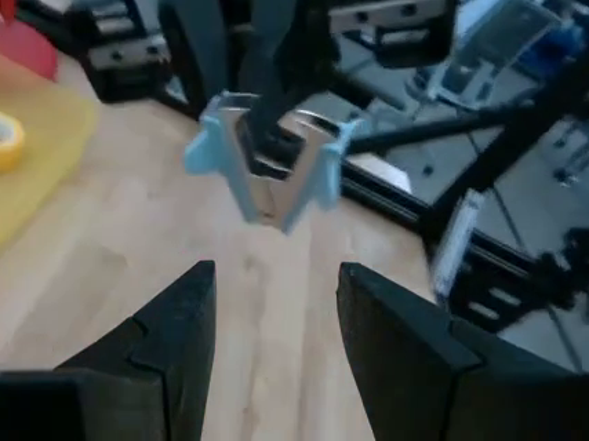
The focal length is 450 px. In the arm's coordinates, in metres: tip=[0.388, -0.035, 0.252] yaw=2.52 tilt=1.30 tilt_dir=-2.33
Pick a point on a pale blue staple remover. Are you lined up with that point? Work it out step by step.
Pale blue staple remover: pixel (271, 199)
Where the gripper would land, going straight down: below the picture
Offset right in the picture ≈ 0.008 m
Offset up in the picture ≈ 0.047 m
Picture right, in the arm's axes = (cos(yaw), sin(yaw)) = (cos(2.52), sin(2.52)) = (-0.813, 0.582)
Picture up, in the arm's axes = (-sin(yaw), cos(yaw)) = (-0.582, -0.813)
Move = offset right × picture right + offset up × picture up = 0.008 × (-0.813, 0.582) + 0.047 × (-0.582, -0.813) = (-0.034, -0.034) m
Goal = tip + move = (0.388, -0.035) + (-0.034, -0.034) = (0.354, -0.069) m
Distance to move = √((-0.034)² + (-0.034)²) = 0.048 m
Lined up (within 0.02 m)? 0.048 ≥ 0.02, so no
